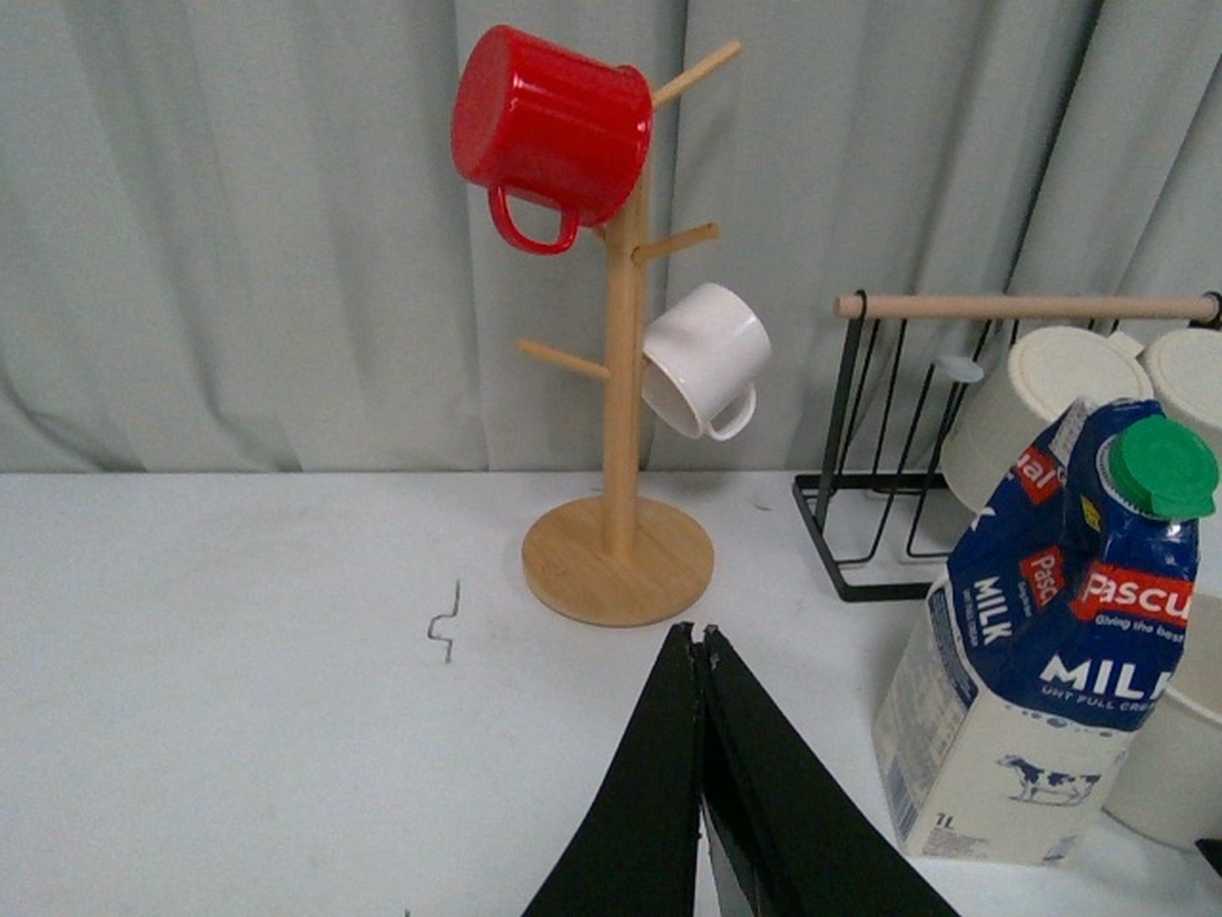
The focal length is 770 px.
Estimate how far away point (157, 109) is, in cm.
42.2
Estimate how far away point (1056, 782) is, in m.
0.282
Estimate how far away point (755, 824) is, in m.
0.068
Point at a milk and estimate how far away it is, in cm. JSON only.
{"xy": [1041, 640], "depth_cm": 25.3}
